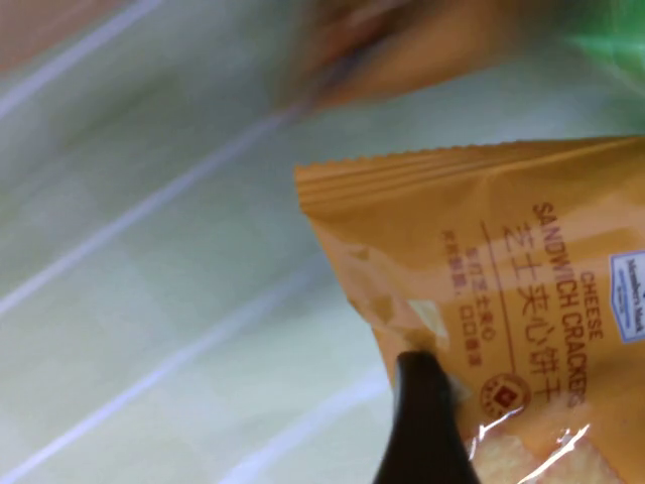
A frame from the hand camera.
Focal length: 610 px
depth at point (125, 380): 6.9 in
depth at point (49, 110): 6.3 in
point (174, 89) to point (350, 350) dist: 3.5 in
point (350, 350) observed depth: 7.2 in
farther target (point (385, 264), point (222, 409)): point (222, 409)
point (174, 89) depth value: 6.3 in
